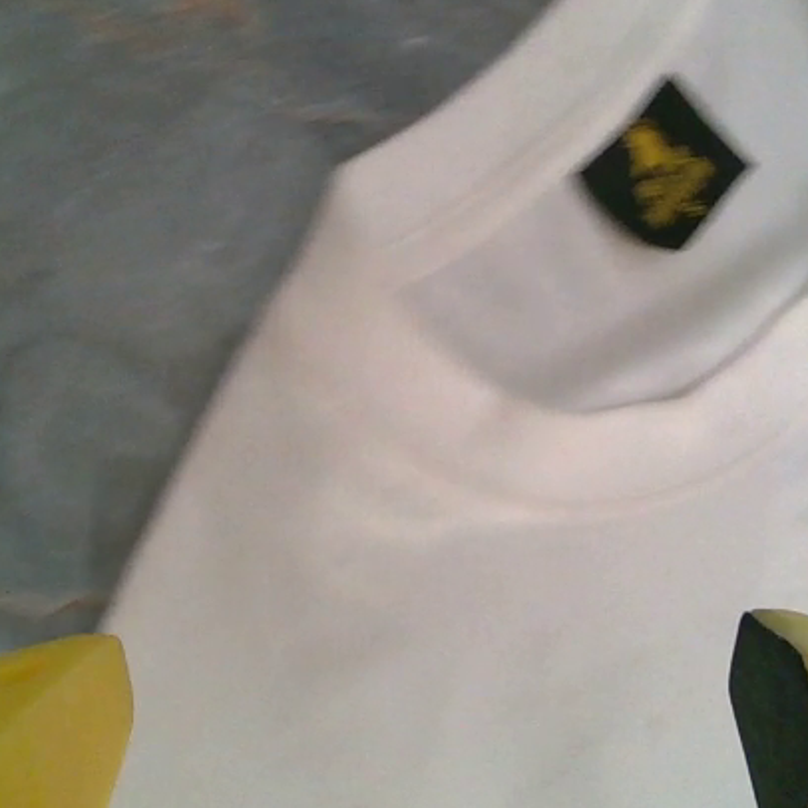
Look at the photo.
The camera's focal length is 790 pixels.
**The distance from the gripper fingertips to the white t-shirt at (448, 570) is what?
A. 6.7 inches
B. 3.5 inches
C. 1.8 inches**
B

**How should the TCP move vertically in its camera image, up or down, to point straight at the black neck label?
A. up
B. down**
A

**Sideways move to line up with the black neck label, please.
A. right 2.4 inches
B. left 2.4 inches**
A

**What distance separates the black neck label from the camera?
A. 5.0 inches
B. 3.3 inches
C. 7.7 inches
D. 11.9 inches**
C

